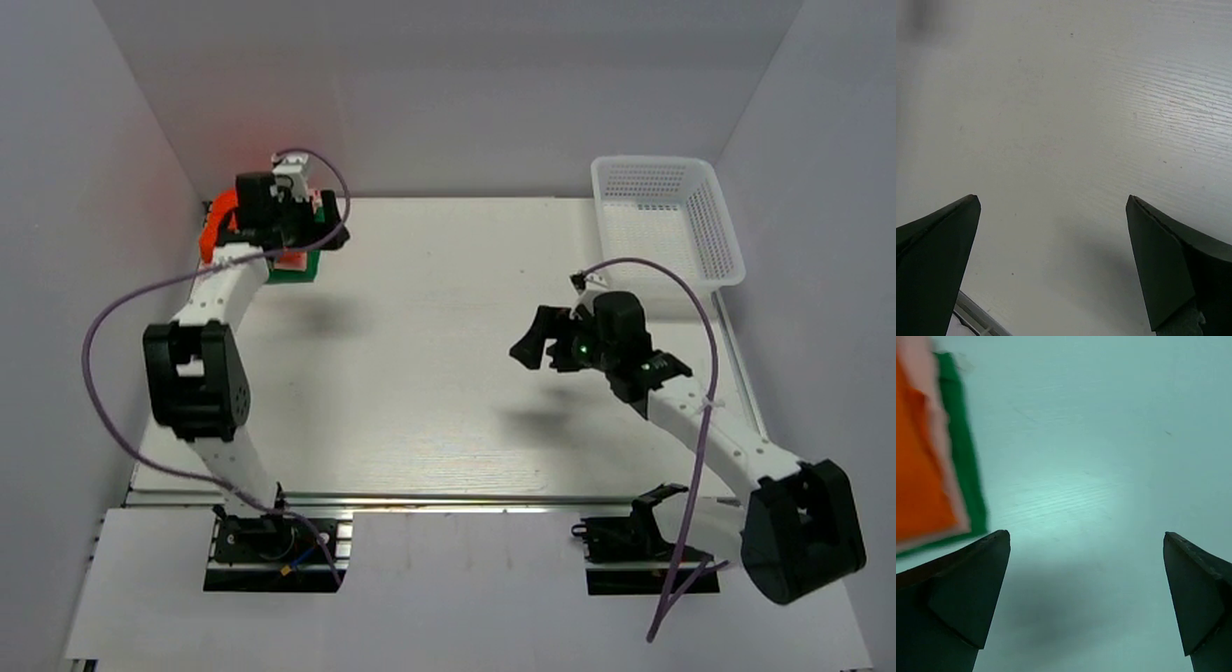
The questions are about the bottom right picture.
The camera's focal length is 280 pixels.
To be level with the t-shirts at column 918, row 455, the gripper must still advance 4.1 inches.
